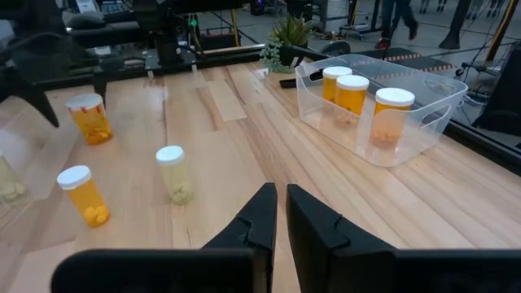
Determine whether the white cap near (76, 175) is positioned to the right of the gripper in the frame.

no

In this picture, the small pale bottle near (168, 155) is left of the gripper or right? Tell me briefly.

From what I can see, left.

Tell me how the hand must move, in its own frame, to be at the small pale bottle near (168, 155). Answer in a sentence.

You'd move 10.2 cm to the left, 4.6 cm down and 15.1 cm forward.

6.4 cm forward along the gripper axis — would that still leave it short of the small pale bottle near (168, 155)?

yes

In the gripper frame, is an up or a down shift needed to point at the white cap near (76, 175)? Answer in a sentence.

For pointing at the white cap near (76, 175), the required vertical shift in the gripper's own frame is down.

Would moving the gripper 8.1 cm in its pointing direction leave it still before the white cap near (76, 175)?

yes

